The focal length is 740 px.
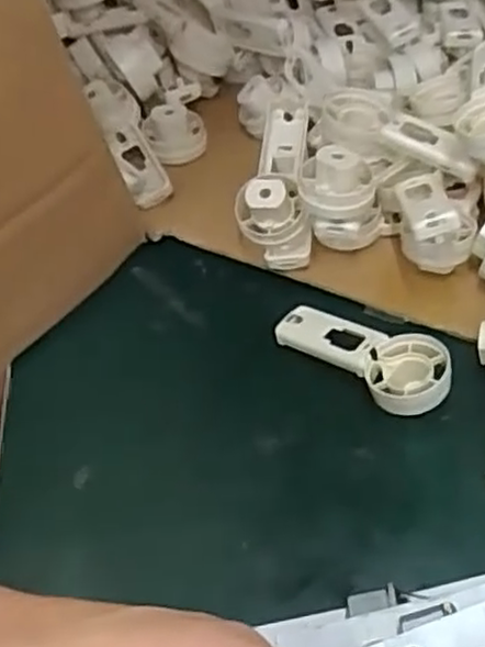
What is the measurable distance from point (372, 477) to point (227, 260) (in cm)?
16.1

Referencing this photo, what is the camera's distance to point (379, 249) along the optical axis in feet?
1.35

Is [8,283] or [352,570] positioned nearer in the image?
[352,570]

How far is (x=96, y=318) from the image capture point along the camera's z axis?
423 millimetres

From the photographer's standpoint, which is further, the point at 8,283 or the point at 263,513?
the point at 8,283

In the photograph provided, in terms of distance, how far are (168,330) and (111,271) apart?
5.6 cm

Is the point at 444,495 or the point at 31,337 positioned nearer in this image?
the point at 444,495

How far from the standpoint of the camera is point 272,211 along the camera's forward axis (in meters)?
0.40

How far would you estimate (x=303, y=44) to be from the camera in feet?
1.62

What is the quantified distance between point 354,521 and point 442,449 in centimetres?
5.5

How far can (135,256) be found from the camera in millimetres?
445

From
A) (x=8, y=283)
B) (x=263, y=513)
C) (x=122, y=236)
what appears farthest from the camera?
(x=122, y=236)

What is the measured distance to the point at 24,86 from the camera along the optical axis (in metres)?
0.34

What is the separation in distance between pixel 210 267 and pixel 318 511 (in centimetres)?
16.8

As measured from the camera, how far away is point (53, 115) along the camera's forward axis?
35.1 cm

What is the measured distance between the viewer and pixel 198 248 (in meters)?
0.44

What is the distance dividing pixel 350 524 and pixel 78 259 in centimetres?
20.2

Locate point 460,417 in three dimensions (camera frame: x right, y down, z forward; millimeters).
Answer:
(104, 45, 340)

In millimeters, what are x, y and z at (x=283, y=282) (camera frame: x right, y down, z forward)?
(24, -22, 412)

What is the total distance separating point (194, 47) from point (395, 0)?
0.455 ft

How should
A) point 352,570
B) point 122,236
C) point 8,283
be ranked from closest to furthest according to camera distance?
point 352,570, point 8,283, point 122,236

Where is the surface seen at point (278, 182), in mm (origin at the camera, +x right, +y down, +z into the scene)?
(21, -73, 396)

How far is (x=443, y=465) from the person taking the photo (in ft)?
1.06
